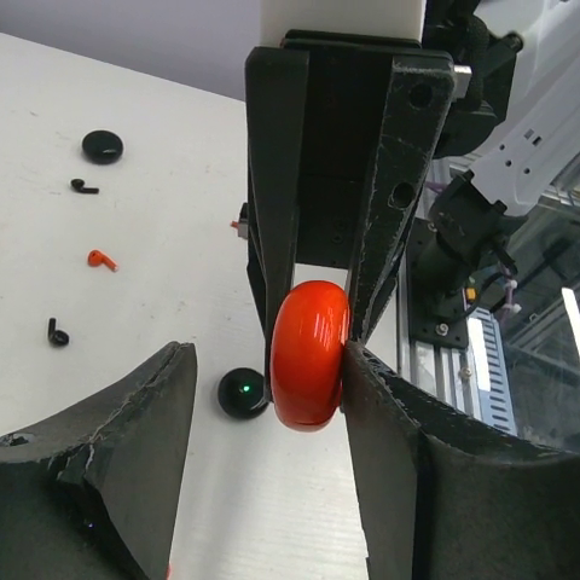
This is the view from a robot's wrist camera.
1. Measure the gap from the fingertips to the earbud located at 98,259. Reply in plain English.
The earbud located at 98,259 sits 391 mm from the gripper's fingertips.
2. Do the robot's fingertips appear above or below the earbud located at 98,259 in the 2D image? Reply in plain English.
The robot's fingertips appear below the earbud located at 98,259 in the 2D image.
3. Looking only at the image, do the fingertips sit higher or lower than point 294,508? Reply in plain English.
The fingertips are higher in the image.
